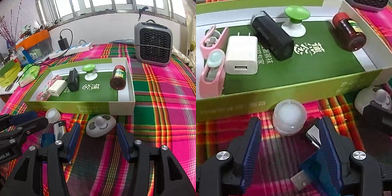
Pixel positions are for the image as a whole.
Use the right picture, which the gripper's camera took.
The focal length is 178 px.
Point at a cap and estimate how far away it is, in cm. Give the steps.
Position in the image: (289, 115)
Endpoints: (284, 135), (294, 100)
Apparent size = √((294 − 284)² + (135 − 100)²) = 36 px
Physical size ≈ 3.0 cm
Distance from the camera = focal length × physical size ÷ apparent size = 178 × 3.0 ÷ 36 = 14.8 cm
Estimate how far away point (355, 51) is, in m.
0.231
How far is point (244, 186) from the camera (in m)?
0.065
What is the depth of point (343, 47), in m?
0.233
